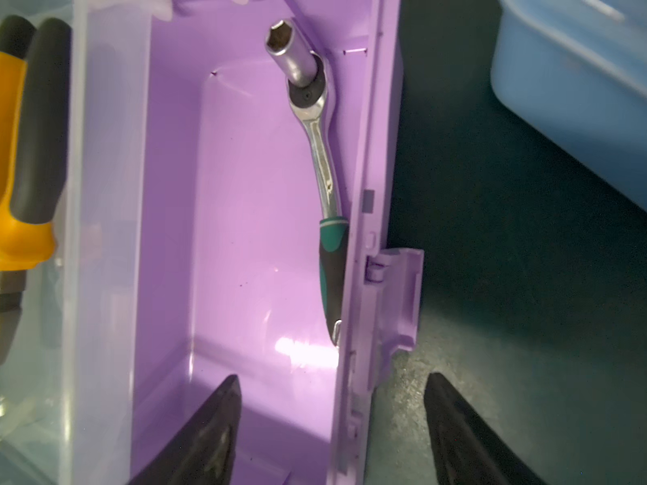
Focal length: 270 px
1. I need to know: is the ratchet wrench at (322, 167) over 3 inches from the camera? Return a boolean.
True
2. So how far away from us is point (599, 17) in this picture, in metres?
Looking through the camera, point (599, 17) is about 0.076 metres away.
